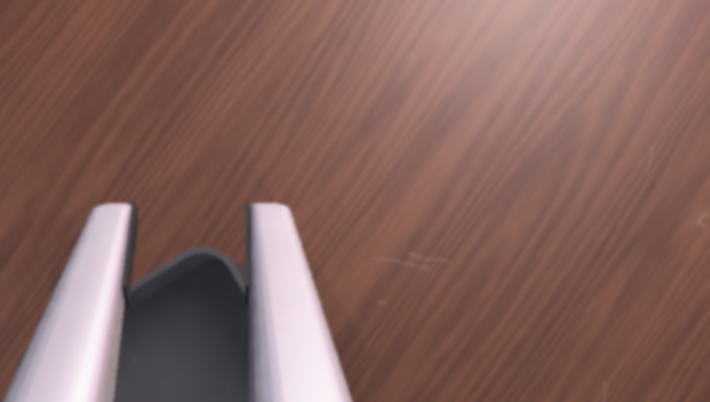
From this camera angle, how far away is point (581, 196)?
459 mm

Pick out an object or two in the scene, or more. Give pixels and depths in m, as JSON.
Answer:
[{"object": "tray", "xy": [181, 399], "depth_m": 0.443}]

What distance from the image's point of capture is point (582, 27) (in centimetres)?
47.2

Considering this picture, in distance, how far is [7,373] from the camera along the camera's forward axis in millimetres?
449

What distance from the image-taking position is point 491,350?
0.449 metres

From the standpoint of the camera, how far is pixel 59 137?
0.466m

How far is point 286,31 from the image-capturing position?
1.552 ft

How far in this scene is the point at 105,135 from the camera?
18.34 inches
